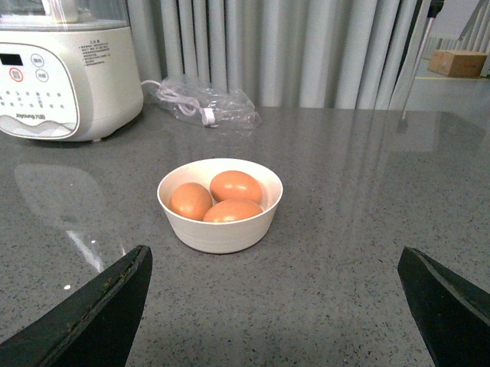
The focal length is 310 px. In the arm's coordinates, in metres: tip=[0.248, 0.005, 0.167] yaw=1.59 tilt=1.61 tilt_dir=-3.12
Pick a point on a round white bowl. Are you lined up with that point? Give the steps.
Round white bowl: pixel (230, 237)
Where the gripper would land if lowered vertically: below the image
Error right in the image ≈ -0.022 m
Error up in the image ≈ 0.131 m
Image right, in the arm's axes = (cos(yaw), sin(yaw)) = (cos(1.59), sin(1.59)) = (-0.019, 1.000)
Image up, in the arm's axes = (-sin(yaw), cos(yaw)) = (-1.000, -0.019)
Move = error right · image right + error up · image up = -0.022 · (-0.019, 1.000) + 0.131 · (-1.000, -0.019) = (-0.131, -0.024) m
Target = tip + move = (0.248, 0.005) + (-0.131, -0.024) = (0.117, -0.019) m
Length of the move = √((-0.131)² + (-0.024)²) = 0.133 m
Lined up (within 0.02 m)? 0.133 ≥ 0.02, so no
